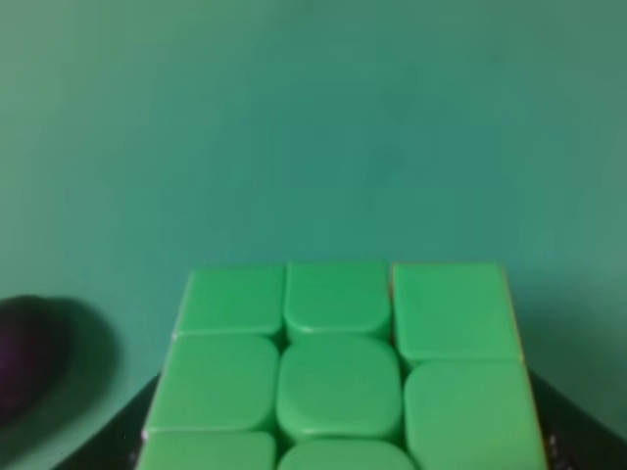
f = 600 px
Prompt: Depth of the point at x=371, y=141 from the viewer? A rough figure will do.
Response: 0.23 meters

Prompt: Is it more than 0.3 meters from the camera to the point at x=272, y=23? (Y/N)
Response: N

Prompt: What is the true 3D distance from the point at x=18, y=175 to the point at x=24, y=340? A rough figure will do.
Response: 0.07 meters

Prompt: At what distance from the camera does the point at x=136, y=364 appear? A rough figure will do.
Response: 0.25 meters

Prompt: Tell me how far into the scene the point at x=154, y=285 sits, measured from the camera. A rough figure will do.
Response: 0.25 meters

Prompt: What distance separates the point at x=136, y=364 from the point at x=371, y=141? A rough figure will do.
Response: 0.13 meters

